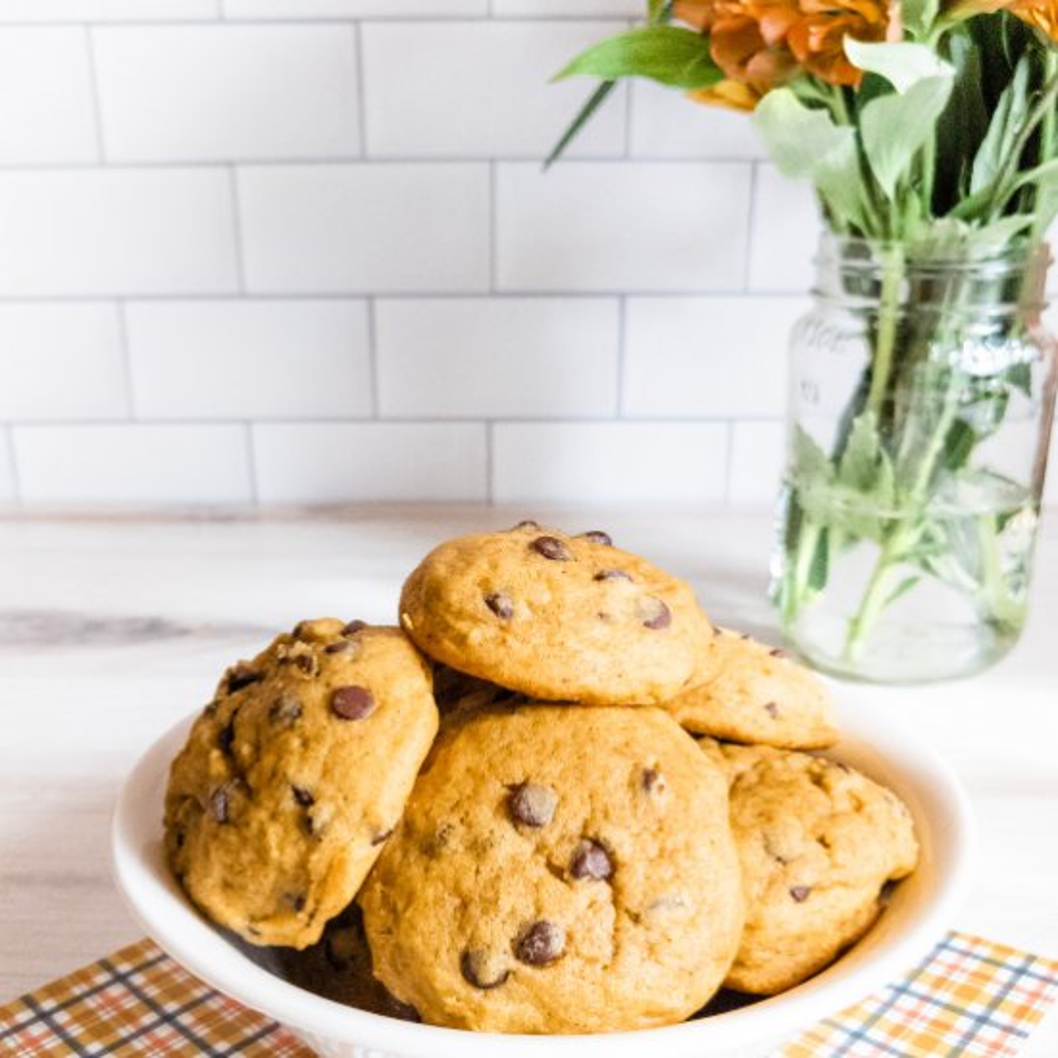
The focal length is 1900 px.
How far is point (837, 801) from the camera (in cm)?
43.0
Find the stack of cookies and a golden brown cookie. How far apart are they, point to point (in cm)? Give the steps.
Stack of cookies: pixel (529, 799), depth: about 40.1 cm
Golden brown cookie: pixel (556, 874), depth: about 39.8 cm
Offset across the image: about 1.6 cm
Depth offset = 40.1 - 39.8 = 0.3 cm
Straight-line distance = sqrt(offset across the image^2 + depth offset^2) = sqrt(1.6^2 + 0.3^2) = 1.6 cm
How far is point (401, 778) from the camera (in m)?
0.401
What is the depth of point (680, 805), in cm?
40.5
